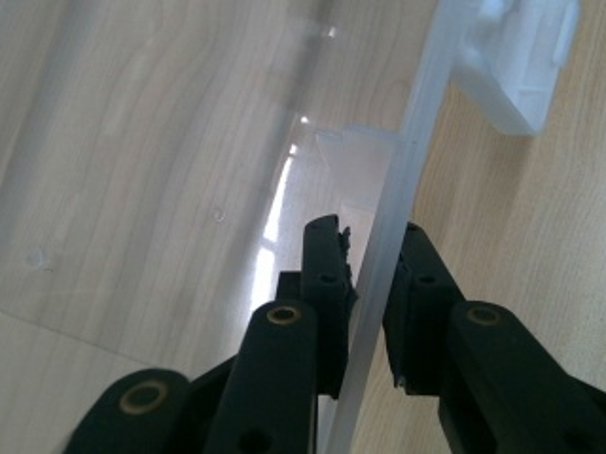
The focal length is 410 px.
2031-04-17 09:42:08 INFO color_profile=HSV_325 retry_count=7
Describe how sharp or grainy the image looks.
Slightly soft and grainy
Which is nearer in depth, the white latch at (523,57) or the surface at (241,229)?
white latch at (523,57)
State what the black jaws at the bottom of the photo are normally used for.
They are normally used for gripping and holding objects.
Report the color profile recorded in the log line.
The color profile recorded is HSV_325.
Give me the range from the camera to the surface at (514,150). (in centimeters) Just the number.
17.2
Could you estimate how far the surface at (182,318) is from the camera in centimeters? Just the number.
18.5
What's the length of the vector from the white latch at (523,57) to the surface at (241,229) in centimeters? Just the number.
12.6
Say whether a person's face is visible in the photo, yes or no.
No, there isn't one.
